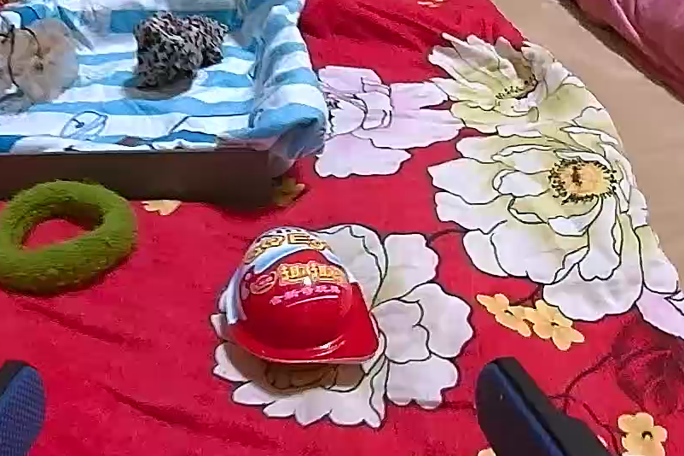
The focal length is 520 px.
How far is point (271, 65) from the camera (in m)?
0.33
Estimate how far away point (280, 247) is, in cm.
20.0
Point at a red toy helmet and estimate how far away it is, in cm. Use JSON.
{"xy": [290, 302], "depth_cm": 18.5}
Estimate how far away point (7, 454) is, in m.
0.09
